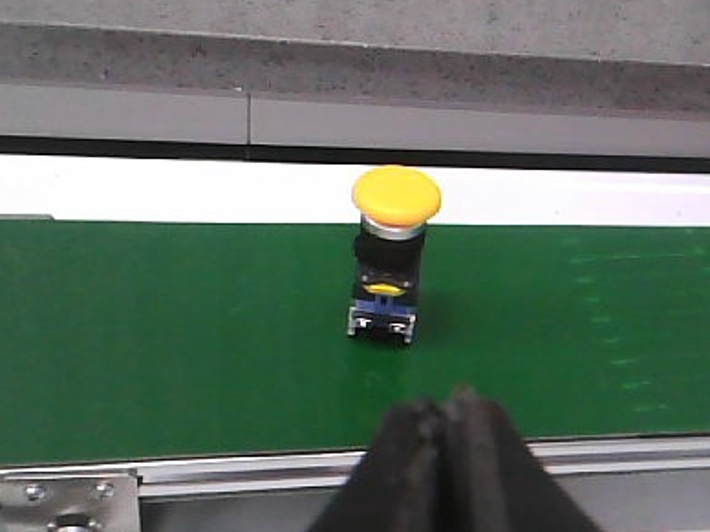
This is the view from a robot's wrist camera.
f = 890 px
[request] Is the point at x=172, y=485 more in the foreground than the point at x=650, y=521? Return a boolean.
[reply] true
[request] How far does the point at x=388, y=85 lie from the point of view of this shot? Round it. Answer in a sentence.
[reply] It's roughly 61 cm from the lens.
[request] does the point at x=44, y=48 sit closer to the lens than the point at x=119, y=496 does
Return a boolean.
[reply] false
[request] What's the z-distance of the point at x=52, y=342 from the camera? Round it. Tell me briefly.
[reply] 40 cm from the camera.
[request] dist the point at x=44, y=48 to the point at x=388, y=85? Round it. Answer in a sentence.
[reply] It comes to 22 cm.
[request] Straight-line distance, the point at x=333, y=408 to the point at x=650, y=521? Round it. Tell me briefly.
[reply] About 17 cm, straight-line.
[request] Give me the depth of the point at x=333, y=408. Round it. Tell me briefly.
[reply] Looks like 38 cm.
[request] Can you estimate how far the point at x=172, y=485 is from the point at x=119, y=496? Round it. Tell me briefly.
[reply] About 2 cm apart.
